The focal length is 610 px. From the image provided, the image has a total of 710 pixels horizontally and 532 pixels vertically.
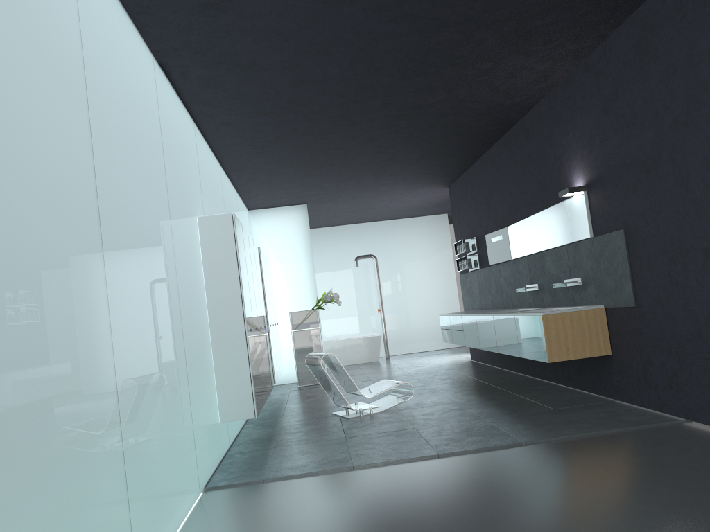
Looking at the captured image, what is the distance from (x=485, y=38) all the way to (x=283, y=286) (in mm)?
8121

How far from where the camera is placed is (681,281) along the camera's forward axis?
5.44m

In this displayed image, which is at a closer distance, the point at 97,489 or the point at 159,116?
the point at 97,489

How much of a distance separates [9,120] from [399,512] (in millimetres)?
3241

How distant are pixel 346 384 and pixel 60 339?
575 centimetres

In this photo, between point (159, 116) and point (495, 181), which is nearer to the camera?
point (159, 116)

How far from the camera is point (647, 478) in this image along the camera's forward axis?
13.8ft

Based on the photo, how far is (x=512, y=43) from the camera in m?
6.05

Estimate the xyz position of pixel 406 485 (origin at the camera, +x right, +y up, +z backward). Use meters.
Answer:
(0.40, -1.59, -4.74)

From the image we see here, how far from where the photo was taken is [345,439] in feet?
21.7

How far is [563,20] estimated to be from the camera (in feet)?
18.6

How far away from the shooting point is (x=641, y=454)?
4.80m

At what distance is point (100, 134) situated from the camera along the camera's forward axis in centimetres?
362

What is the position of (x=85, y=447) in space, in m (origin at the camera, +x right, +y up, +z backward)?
(-1.24, -0.77, -2.84)

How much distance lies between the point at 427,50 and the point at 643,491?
4282 millimetres

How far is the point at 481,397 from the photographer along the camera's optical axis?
828cm

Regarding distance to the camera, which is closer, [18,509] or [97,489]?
[18,509]

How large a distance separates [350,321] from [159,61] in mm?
12007

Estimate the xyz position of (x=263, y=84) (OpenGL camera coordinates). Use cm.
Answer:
(-94, 201, -633)

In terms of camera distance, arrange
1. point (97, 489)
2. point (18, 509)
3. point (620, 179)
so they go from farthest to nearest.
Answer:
point (620, 179)
point (97, 489)
point (18, 509)

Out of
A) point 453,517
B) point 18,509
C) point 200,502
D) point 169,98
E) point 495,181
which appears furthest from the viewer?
point 495,181

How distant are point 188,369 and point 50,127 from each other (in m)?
2.84

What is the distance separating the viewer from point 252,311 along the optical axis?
24.3 ft
